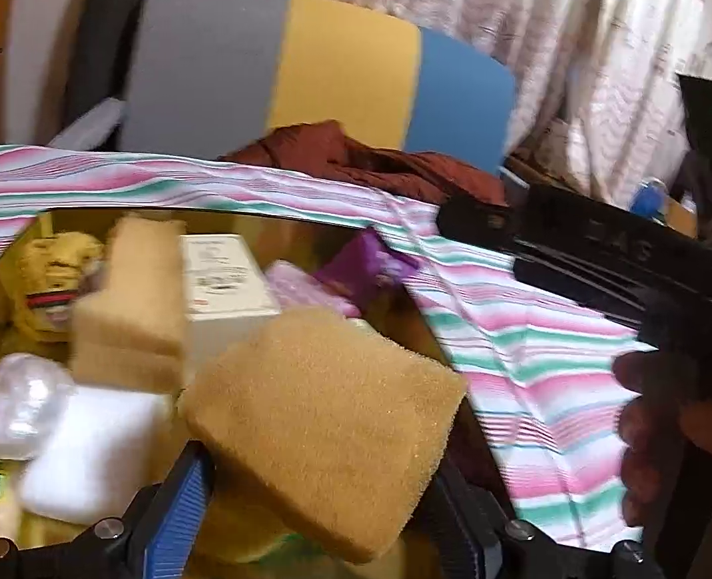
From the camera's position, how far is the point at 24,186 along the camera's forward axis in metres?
0.354

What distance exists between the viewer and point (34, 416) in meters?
0.108

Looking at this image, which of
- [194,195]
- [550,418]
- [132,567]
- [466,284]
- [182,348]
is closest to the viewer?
[132,567]

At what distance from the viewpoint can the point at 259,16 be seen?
854 mm

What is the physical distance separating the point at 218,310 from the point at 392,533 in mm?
146

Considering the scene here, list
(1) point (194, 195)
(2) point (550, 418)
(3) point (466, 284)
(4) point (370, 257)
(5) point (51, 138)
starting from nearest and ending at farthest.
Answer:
(4) point (370, 257), (2) point (550, 418), (1) point (194, 195), (3) point (466, 284), (5) point (51, 138)

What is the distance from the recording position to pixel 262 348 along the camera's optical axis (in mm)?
116

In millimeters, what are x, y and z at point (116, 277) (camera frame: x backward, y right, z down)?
(-157, -104, -8)

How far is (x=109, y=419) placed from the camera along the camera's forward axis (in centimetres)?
15.3

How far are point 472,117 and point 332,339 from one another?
3.980 ft

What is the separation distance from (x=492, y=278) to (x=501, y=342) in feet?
0.388

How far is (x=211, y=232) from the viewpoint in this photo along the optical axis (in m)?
0.296

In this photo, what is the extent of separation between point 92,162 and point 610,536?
2.098ft

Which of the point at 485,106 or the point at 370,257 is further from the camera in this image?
the point at 485,106

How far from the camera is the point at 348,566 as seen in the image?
154 millimetres

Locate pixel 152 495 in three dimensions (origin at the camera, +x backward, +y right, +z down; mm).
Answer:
(-75, -45, 46)

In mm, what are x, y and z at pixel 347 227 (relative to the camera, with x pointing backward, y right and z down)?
(-324, -6, -49)

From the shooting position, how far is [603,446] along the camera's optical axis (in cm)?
27.3

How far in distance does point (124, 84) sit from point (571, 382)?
111.6 centimetres

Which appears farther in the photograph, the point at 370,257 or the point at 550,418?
the point at 550,418

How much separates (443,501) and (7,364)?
0.166 m

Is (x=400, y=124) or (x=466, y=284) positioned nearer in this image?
(x=466, y=284)

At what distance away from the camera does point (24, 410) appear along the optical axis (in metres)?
0.106
